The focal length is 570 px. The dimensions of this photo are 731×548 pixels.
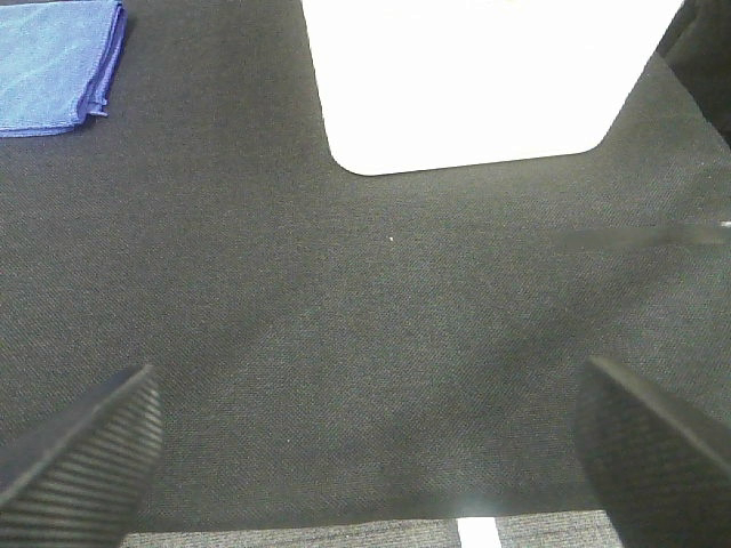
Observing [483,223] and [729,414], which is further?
[483,223]

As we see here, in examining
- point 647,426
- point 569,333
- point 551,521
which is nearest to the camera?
point 647,426

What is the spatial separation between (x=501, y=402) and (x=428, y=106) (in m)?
0.199

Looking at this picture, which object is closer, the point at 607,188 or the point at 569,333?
the point at 569,333

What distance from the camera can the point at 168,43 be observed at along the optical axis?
0.536m

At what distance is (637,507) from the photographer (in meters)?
0.093

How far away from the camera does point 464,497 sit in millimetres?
318

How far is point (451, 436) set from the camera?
0.336 metres

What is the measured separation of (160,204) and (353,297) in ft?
0.546

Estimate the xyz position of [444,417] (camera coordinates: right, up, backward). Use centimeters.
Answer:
(4.7, -9.8, -34.3)

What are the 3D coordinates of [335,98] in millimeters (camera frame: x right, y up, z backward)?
(-20, 103, -377)

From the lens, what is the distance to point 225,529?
0.309 metres

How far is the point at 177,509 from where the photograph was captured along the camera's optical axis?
12.36 inches

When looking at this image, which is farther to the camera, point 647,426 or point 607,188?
point 607,188

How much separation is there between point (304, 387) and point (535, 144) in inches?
10.00

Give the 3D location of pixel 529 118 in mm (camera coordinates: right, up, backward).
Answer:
(118, 98, -414)

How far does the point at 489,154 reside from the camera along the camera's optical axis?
0.445m

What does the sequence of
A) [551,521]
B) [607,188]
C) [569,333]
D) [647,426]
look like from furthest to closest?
[607,188]
[569,333]
[551,521]
[647,426]

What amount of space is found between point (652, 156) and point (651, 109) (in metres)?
0.058

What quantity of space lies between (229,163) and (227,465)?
233 millimetres

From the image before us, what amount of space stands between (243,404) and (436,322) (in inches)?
5.23

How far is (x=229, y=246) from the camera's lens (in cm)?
41.1

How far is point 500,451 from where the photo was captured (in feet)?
1.089
